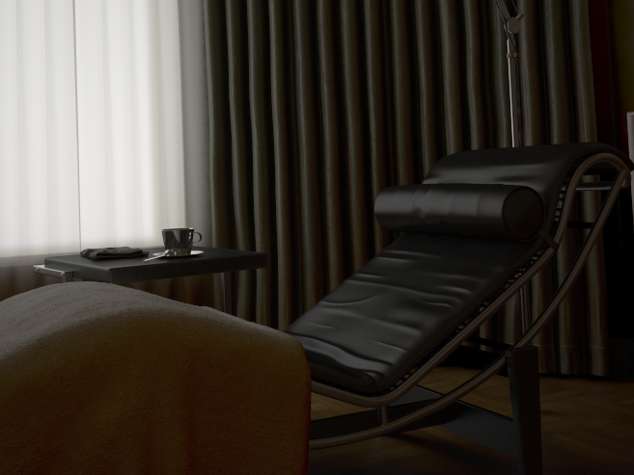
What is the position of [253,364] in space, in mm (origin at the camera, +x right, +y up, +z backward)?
(-121, -238, -1650)

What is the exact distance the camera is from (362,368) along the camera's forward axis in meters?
1.91

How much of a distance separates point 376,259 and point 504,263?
0.49 metres

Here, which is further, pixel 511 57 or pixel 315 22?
pixel 315 22

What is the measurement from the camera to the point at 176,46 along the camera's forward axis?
11.4 feet

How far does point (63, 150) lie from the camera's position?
10.7ft

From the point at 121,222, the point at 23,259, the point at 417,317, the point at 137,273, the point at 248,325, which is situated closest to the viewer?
the point at 248,325

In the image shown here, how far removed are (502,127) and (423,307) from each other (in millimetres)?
1303

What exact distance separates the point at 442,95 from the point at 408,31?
282mm

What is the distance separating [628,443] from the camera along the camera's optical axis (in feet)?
7.78

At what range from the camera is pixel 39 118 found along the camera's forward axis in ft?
10.6

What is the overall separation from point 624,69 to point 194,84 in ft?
5.53

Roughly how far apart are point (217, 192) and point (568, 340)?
1439mm

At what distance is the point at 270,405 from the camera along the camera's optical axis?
5.43 feet

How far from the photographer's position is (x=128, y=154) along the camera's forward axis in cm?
339

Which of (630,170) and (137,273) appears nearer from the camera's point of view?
(630,170)

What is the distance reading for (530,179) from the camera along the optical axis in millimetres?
2096

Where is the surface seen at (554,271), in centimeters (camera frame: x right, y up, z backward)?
(85, -12, -311)

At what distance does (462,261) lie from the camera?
212cm

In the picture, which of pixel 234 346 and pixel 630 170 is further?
pixel 630 170

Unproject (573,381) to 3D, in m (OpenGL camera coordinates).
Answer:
(0.88, -0.49, -3.05)

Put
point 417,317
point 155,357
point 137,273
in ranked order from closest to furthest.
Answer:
1. point 155,357
2. point 417,317
3. point 137,273

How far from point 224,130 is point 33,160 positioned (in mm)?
756
